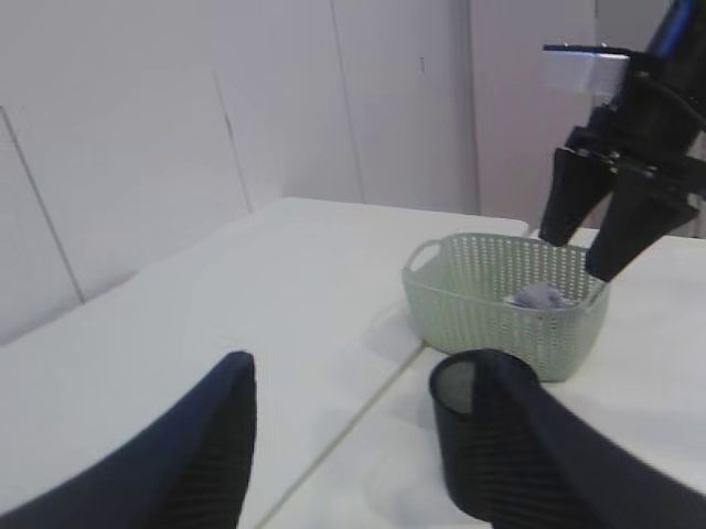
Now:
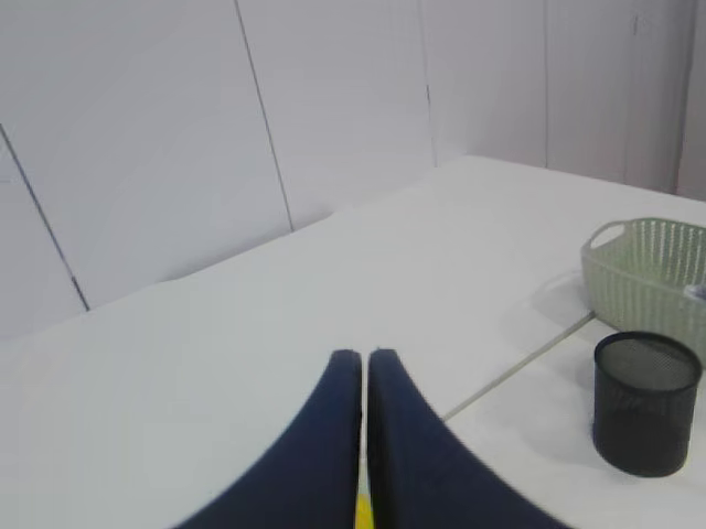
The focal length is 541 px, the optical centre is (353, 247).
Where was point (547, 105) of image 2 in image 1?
[354, 143]
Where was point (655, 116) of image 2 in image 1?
[451, 149]
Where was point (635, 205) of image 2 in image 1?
[447, 227]
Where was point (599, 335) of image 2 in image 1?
[432, 364]
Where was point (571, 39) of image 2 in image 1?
[366, 80]
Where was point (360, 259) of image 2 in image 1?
[167, 325]
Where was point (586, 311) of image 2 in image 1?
[418, 341]
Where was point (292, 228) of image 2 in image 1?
[83, 299]
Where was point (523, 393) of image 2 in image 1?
[364, 449]
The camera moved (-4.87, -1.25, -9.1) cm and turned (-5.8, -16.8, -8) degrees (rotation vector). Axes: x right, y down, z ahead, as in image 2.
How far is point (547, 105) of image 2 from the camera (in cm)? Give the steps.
Match in image 1: (354, 143)
Lens distortion: small
With the camera's turn undone = (354, 143) rotated by (5.8, 16.8, 8) degrees = (539, 91)
Shift in y = 91 − 105 = -14 px
Pixels from centre = 91 − 247 = -156 px
Depth = (focal length × move down − pixels from centre × move ahead) / shift = (541 × (-1.25) − (-156) × (-9.1)) / (-14) = (-676.25 − 1419.6) / (-14) = -2095.85 / (-14) = 149.7 cm
